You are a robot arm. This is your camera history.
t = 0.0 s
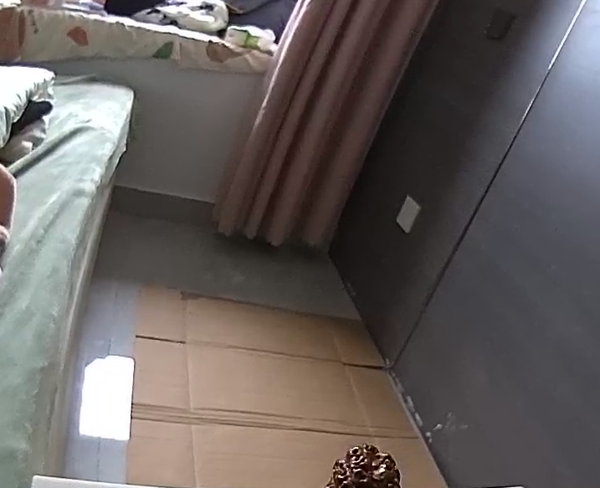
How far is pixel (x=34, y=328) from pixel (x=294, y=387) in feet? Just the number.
2.7
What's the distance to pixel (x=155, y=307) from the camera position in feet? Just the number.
4.3
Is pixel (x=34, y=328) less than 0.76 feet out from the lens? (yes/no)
No.
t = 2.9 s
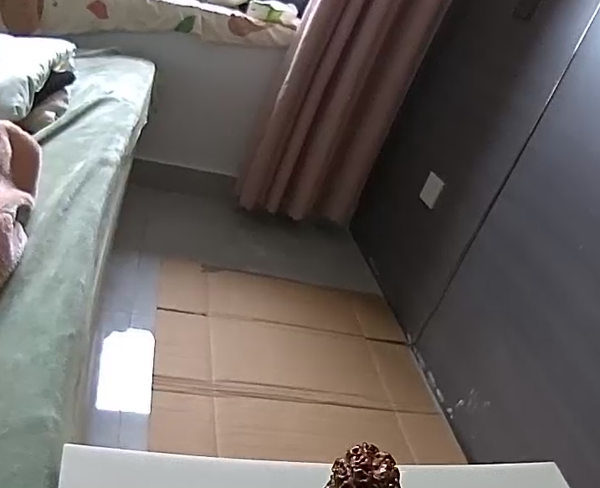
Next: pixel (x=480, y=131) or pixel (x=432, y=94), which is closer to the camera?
pixel (x=480, y=131)
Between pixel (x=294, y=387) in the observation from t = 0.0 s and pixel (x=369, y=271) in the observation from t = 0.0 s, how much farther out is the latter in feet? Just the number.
1.4
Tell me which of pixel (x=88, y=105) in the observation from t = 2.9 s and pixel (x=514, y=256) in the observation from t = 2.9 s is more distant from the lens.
pixel (x=514, y=256) in the observation from t = 2.9 s
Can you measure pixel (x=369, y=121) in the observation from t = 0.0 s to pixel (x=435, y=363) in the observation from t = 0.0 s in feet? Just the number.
2.8
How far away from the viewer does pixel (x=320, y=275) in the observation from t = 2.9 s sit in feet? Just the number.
5.2
